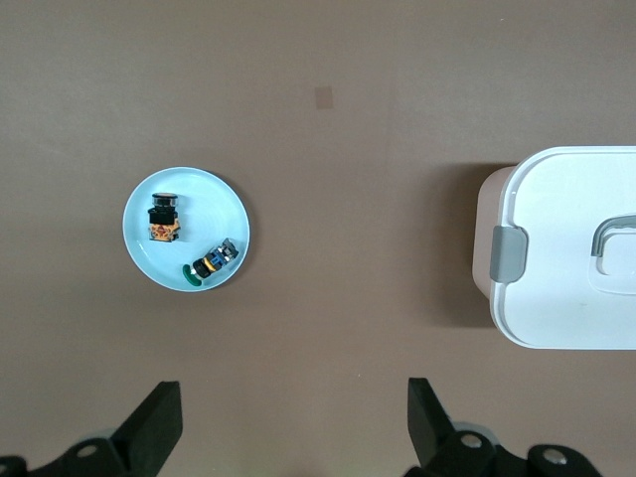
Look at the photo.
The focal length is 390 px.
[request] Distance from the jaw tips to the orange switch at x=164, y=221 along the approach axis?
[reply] Approx. 38.9 cm
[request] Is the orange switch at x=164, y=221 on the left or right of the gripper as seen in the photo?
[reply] Left
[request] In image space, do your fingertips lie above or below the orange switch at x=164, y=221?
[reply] Below
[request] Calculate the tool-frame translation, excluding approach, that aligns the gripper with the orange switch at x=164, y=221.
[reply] Left 21.3 cm, up 5.9 cm
